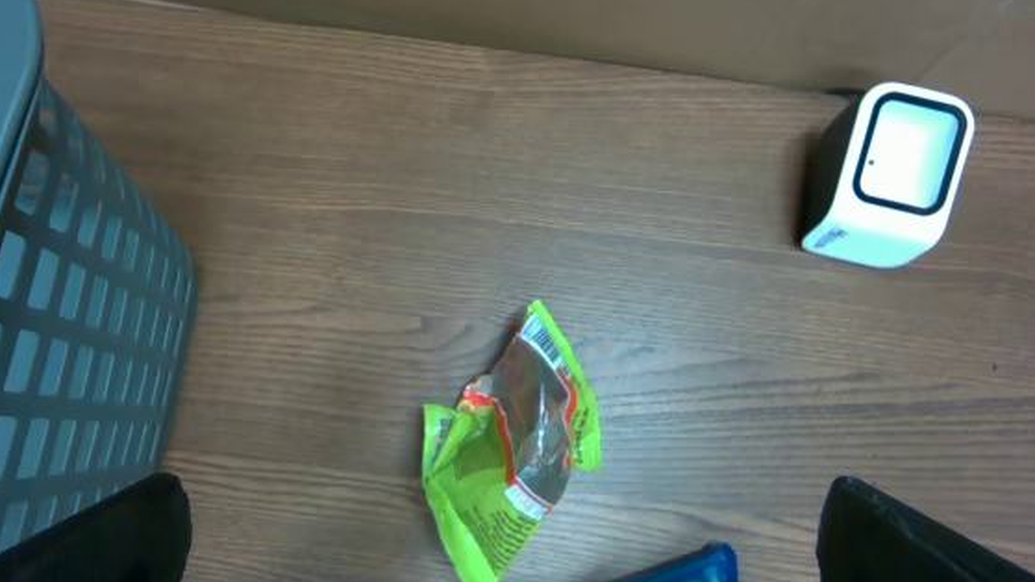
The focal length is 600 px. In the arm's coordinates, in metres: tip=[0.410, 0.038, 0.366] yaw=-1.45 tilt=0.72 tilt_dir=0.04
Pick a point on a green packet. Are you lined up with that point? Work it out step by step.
Green packet: at (508, 442)
Going straight down, the gripper lands at: (459, 470)
Gap right in the image ≈ 0.032 m
Gap up in the image ≈ 0.019 m
Image right, in the arm's axes = (cos(yaw), sin(yaw)) = (cos(-1.45), sin(-1.45)) = (0.121, -0.993)
Image up, in the arm's axes = (-sin(yaw), cos(yaw)) = (0.993, 0.121)
Move = gap right × image right + gap up × image up = 0.032 × (0.121, -0.993) + 0.019 × (0.993, 0.121) = (0.023, -0.029) m
Goal = tip + move = (0.410, 0.038) + (0.023, -0.029) = (0.433, 0.009) m
Distance to move = √(0.023² + (-0.029)²) = 0.037 m
Lined up (within 0.02 m)? 0.037 ≥ 0.02, so no
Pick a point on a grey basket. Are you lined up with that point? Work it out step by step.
Grey basket: at (47, 273)
Going straight down, the gripper lands at: (459, 470)
Gap right in the image ≈ -0.195 m
Gap up in the image ≈ 0.087 m
Image right, in the arm's axes = (cos(yaw), sin(yaw)) = (cos(-1.45), sin(-1.45)) = (0.121, -0.993)
Image up, in the arm's axes = (-sin(yaw), cos(yaw)) = (0.993, 0.121)
Move = gap right × image right + gap up × image up = -0.195 × (0.121, -0.993) + 0.087 × (0.993, 0.121) = (0.063, 0.204) m
Goal = tip + move = (0.410, 0.038) + (0.063, 0.204) = (0.473, 0.242) m
Distance to move = √(0.063² + 0.204²) = 0.214 m
Lined up (within 0.02 m)? 0.214 ≥ 0.02, so no
